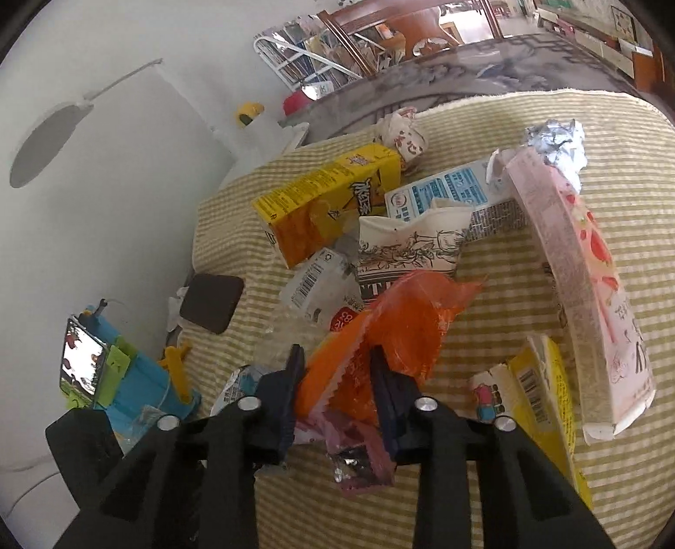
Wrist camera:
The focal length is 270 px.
<question>Find a yellow carton. Give the pixel, then the depth in inches. If it isn't there, say "n/a".</question>
<answer><326, 207>, 8.2 inches</answer>
<question>distance from camera to the surface at <339, 226>? Answer in inches.</question>
<answer>8.9 inches</answer>
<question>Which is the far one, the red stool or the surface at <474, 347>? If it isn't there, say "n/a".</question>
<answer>n/a</answer>
